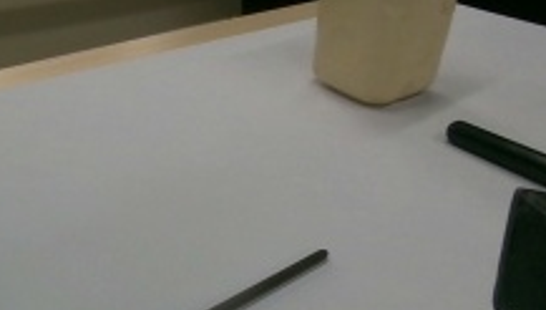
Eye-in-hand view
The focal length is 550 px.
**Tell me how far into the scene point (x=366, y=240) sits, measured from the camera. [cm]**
29.9 cm.

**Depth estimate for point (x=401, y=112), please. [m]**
Around 0.441 m.

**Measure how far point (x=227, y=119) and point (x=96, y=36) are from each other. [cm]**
About 134.1 cm, straight-line.

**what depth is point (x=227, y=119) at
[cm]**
I'd say 40.5 cm.

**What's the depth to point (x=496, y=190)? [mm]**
About 355 mm from the camera.

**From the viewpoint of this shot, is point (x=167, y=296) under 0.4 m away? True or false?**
True.

